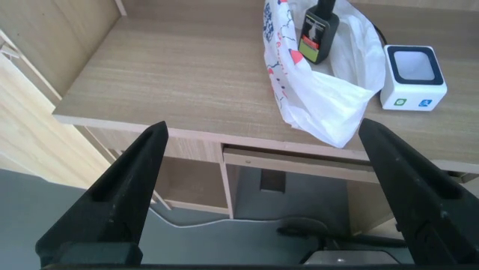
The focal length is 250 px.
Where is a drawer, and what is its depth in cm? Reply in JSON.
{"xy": [198, 150], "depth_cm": 52.7}
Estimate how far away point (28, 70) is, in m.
0.438
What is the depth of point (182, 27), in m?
0.602
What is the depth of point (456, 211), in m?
0.075
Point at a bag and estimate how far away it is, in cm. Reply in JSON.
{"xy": [322, 98], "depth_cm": 35.5}
